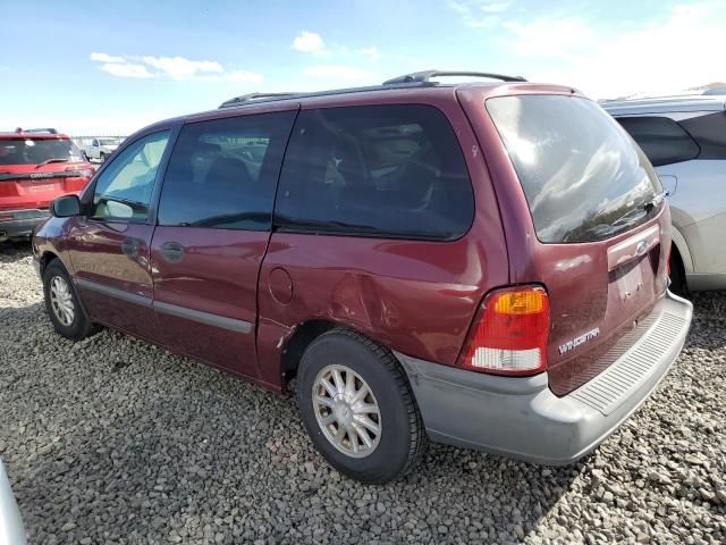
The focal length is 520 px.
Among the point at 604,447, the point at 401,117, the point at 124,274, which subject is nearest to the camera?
the point at 401,117

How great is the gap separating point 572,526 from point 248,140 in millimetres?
2407

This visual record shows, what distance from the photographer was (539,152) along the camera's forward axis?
2070 mm

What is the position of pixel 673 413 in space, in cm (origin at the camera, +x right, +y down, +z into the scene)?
(173, 79, 291)

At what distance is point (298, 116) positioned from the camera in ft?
8.46

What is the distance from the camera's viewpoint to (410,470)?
2346mm

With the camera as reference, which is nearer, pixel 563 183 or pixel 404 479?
pixel 563 183

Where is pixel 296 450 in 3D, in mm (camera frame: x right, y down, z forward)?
(-351, 940, 2760)

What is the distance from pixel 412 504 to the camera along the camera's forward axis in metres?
2.34

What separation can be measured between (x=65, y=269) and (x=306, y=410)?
9.23ft

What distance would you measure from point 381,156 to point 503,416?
116 centimetres

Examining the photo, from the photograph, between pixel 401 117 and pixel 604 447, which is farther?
pixel 604 447

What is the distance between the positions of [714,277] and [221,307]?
11.8 feet

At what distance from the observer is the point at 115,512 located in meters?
2.39

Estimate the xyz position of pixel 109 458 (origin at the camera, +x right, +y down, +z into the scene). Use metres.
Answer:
(-1.35, 0.99, 2.78)

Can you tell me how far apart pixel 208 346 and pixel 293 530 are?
1212mm

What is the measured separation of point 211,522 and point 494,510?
1.24 m

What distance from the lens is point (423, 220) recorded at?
2055mm

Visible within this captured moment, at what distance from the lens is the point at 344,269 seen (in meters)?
2.24

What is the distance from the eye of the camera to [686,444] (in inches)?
104

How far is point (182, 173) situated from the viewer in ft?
10.3

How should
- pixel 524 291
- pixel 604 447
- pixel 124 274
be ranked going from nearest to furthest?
pixel 524 291 → pixel 604 447 → pixel 124 274
